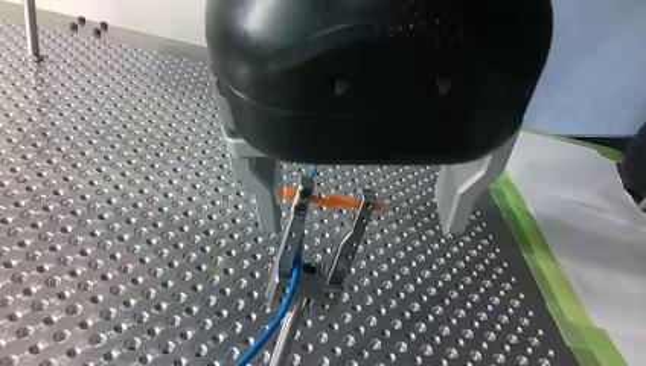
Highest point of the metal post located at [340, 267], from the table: 16.8 cm.
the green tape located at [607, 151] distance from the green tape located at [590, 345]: 54.3 cm.
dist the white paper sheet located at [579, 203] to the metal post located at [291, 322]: 53.2 cm.
